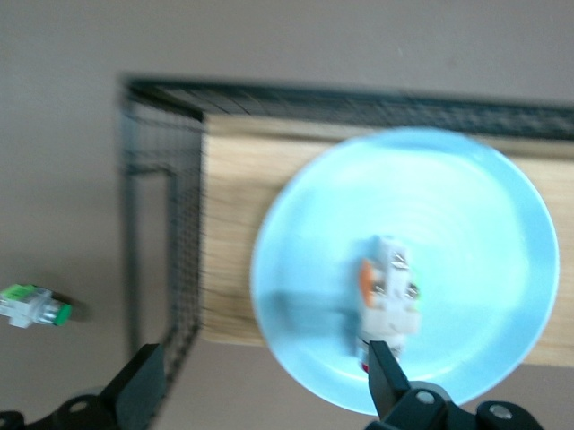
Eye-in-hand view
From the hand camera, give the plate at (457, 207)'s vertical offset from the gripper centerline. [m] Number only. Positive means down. -0.065
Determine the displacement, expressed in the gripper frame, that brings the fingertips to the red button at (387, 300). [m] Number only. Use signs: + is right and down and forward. +0.064, -0.014, +0.030
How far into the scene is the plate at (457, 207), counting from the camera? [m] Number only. 0.217
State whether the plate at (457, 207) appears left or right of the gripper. right
